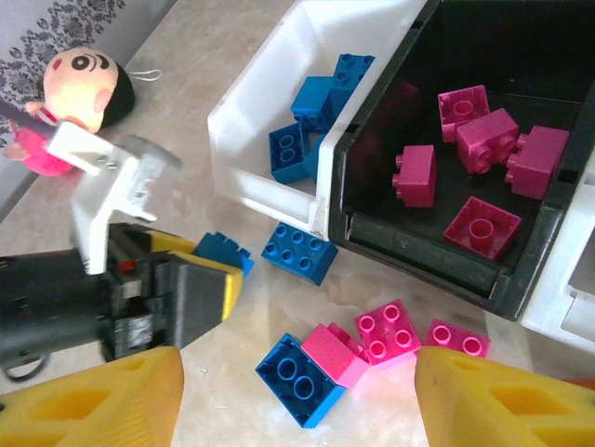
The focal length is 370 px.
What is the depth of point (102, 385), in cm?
7.0
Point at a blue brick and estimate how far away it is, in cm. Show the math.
Location: (309, 393)
Edge pixels: (270, 353), (328, 412)
Size in pixels = √((328 - 270)² + (412 - 353)²) = 83 px
Real size ≈ 5.1 cm
Distance from the camera = focal length · real size / size in pixels = 370 · 5.1 / 83 = 22.7 cm
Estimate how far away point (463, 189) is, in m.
0.256
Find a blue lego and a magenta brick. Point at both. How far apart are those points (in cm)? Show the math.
Blue lego: pixel (216, 247), depth ≈ 27.4 cm
Magenta brick: pixel (532, 167), depth ≈ 21.2 cm
Gap in the image plane ≈ 20.4 cm
Depth gap = 27.4 - 21.2 = 6.2 cm
Straight-line distance = √(gap in the image plane² + depth gap²) = √(20.4² + 6.2²) = 21.3 cm
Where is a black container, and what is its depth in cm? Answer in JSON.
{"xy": [530, 50], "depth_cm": 23.7}
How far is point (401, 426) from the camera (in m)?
0.209
